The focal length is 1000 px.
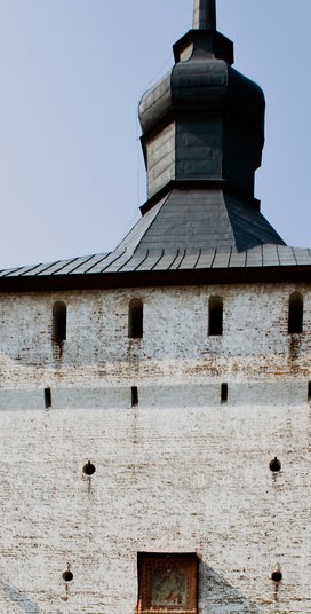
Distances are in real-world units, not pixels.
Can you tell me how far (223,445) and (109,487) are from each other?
6.32ft

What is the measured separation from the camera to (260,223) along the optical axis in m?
19.2

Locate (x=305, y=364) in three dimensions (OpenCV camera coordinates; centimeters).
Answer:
(238, 91, 1571)

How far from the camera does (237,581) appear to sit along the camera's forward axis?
15082 mm

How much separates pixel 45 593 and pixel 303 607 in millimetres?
3985

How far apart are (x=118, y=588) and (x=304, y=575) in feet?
9.36

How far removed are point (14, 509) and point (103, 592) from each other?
1967 mm

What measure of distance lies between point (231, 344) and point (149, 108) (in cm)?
660

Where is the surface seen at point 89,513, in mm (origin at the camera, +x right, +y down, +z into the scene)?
(-1033, 3246, 15696)

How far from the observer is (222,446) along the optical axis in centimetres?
1561

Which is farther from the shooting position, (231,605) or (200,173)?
(200,173)

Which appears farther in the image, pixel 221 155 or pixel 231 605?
pixel 221 155

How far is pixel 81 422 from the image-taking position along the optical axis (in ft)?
52.7

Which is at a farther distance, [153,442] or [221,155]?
[221,155]

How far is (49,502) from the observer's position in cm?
1587

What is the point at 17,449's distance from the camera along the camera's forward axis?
16.2 m

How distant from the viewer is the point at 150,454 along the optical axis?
15751mm

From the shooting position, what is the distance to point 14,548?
15.8 metres

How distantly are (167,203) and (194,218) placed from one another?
0.74 metres

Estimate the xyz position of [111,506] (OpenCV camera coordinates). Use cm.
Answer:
(-69, 313, 1565)

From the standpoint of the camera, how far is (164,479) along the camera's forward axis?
1561cm
